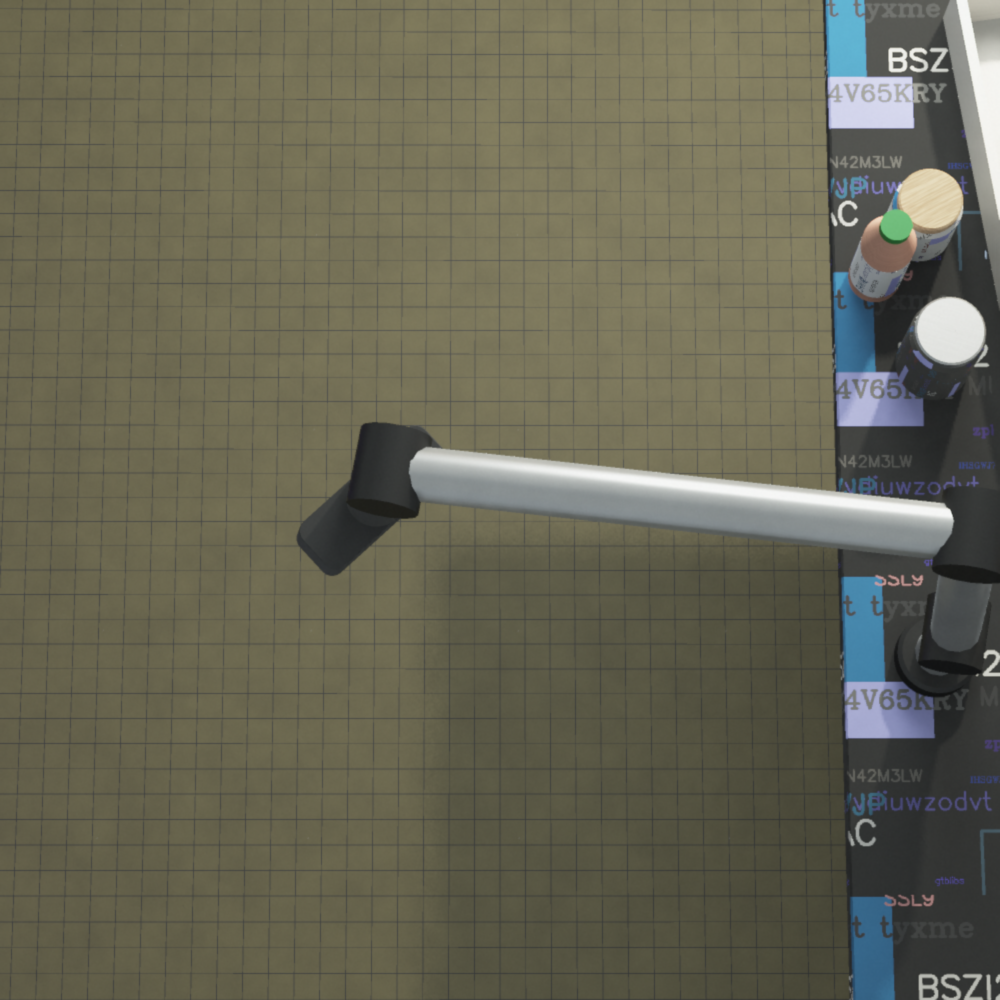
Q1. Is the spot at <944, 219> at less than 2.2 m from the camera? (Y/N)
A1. N

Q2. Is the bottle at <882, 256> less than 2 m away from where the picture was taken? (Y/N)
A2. N

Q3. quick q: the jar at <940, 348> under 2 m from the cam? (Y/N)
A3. N

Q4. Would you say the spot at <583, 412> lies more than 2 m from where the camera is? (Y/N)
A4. Y

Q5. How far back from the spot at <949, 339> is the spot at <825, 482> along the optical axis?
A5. about 0.99 m

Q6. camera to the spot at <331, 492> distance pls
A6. about 3.74 m

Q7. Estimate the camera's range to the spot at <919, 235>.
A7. about 2.83 m

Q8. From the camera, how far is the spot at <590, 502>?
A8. about 2.33 m

